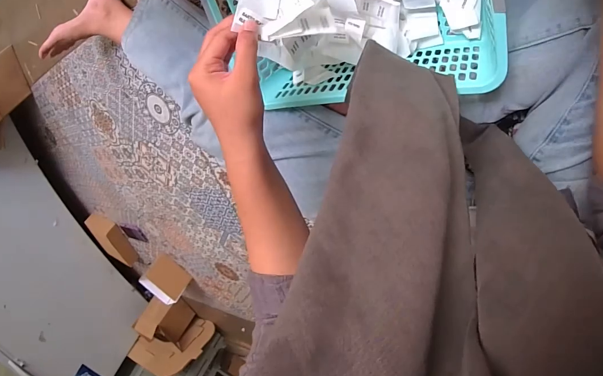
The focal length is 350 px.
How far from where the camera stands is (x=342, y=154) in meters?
0.222

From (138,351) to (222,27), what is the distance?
1.985 m

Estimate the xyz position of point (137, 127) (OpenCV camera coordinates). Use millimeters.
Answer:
(-423, -148, 814)

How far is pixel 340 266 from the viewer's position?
17.7 centimetres

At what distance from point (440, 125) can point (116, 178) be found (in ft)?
3.790

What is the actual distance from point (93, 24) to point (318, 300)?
25.96 inches

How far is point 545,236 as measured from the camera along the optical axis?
167 millimetres

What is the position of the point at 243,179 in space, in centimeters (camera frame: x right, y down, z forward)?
(-5.1, -0.7, 30.2)

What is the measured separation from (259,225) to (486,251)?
0.648ft

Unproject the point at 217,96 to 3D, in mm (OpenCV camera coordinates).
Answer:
(-68, -71, 266)

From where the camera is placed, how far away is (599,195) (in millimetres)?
209

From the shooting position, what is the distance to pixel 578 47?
0.677 ft

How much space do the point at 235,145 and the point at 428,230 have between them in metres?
0.175

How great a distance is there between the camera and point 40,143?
4.194ft

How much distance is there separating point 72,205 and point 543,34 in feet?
6.167

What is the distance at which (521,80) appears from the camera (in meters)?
0.282

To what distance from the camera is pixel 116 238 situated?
1463 mm

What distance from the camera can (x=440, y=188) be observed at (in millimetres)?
195
